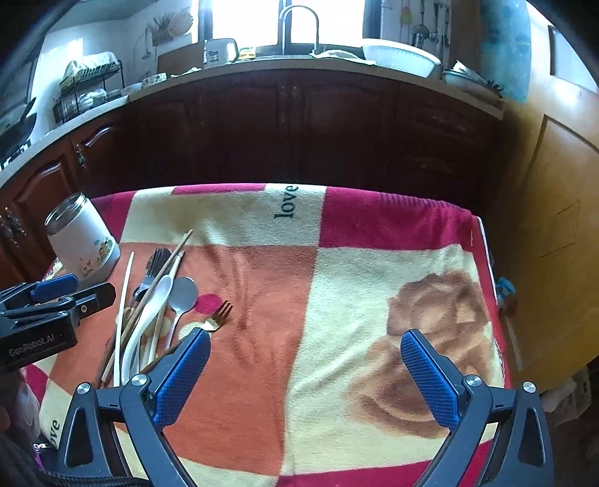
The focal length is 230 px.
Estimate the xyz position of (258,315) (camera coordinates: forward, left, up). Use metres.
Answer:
(0.242, 0.046, -0.053)

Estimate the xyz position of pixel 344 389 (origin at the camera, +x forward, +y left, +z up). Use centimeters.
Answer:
(18.9, -4.0, -11.2)

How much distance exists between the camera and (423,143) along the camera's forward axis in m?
0.77

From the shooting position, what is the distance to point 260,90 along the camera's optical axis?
69.9 cm

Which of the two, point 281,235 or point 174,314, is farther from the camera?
point 281,235

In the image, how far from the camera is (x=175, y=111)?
753mm

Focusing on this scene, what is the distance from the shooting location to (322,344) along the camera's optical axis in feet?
0.72

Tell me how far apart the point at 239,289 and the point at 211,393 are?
4.87 inches

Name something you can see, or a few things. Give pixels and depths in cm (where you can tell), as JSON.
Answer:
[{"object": "table", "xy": [393, 224], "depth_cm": 29.9}, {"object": "jar", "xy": [80, 239]}, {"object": "sink tap", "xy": [317, 32]}]

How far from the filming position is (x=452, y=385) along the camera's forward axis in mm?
61

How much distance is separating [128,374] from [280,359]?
17.0cm

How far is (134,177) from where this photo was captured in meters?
0.93

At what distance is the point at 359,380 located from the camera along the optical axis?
0.19 m

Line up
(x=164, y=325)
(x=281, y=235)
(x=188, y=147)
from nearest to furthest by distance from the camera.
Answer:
1. (x=164, y=325)
2. (x=281, y=235)
3. (x=188, y=147)

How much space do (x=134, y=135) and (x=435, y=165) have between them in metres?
1.47

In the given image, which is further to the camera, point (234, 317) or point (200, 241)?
point (200, 241)

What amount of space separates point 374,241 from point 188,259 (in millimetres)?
255

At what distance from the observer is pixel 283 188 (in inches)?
12.55
